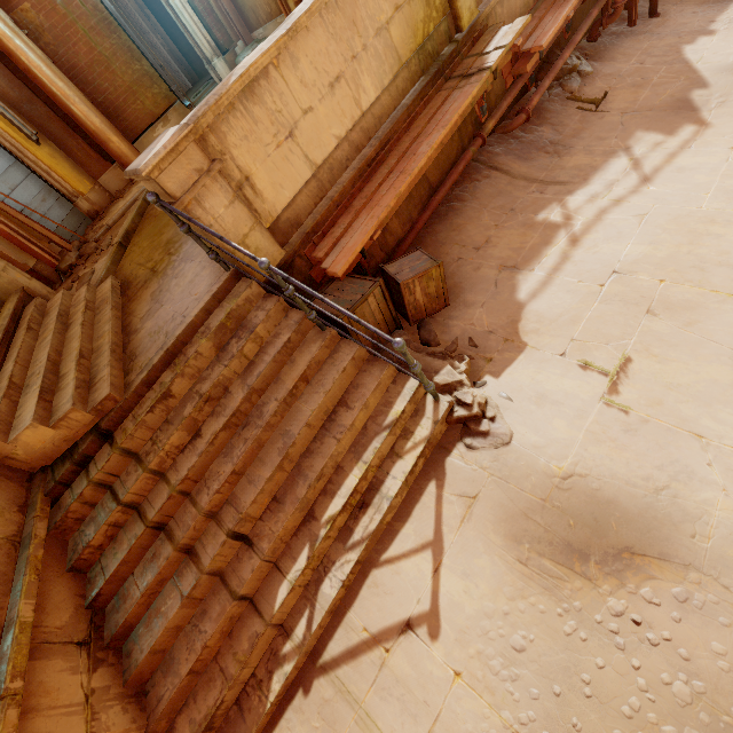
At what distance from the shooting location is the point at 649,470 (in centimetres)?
293

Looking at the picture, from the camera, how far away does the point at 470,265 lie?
5.00 metres

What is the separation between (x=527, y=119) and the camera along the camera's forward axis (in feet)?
21.0

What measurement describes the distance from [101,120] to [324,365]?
8.40 metres

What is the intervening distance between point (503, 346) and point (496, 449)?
1.24 metres

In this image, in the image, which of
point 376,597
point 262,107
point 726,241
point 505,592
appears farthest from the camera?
point 726,241

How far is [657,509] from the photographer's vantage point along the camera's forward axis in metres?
2.77

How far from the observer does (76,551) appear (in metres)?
3.27

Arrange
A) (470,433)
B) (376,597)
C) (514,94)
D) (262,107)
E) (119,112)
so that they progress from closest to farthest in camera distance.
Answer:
(376,597)
(470,433)
(262,107)
(514,94)
(119,112)

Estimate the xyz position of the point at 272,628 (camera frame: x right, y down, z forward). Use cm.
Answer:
(-79, 220, 308)

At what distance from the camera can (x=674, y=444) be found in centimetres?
301

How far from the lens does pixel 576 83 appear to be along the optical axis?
6.83 metres

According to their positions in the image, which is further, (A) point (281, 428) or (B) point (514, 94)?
(B) point (514, 94)

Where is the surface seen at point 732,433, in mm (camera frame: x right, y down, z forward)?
(2939, 538, 2943)

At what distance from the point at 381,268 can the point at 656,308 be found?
2980 millimetres

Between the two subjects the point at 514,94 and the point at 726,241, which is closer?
the point at 726,241

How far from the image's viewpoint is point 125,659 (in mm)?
3049

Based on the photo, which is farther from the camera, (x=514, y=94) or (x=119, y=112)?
(x=119, y=112)

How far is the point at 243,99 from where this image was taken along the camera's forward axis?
358 centimetres

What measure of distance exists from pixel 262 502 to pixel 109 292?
12.9 ft

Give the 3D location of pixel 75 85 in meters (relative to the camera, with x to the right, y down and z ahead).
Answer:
(-6.15, -5.93, 7.73)

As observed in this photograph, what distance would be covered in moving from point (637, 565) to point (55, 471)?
500cm

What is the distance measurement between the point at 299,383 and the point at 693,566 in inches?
132
